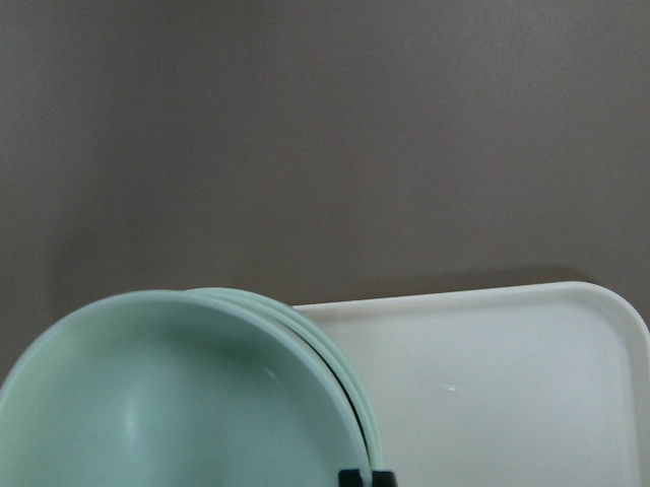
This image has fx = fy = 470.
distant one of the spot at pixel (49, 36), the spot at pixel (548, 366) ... the spot at pixel (49, 36)
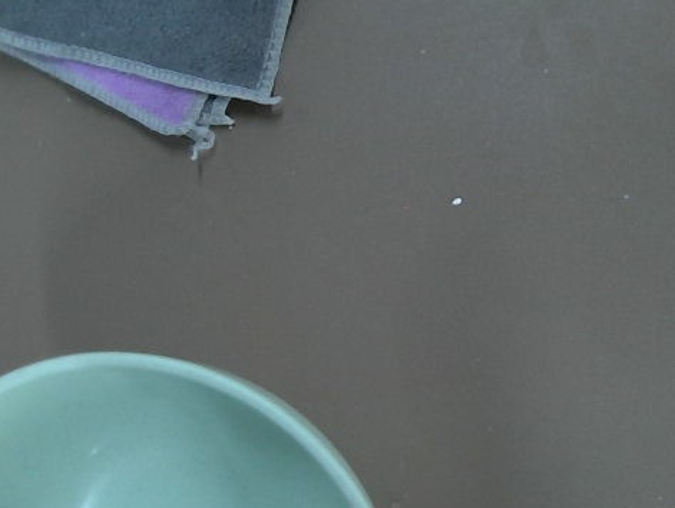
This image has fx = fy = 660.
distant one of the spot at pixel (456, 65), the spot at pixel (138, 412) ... the spot at pixel (456, 65)
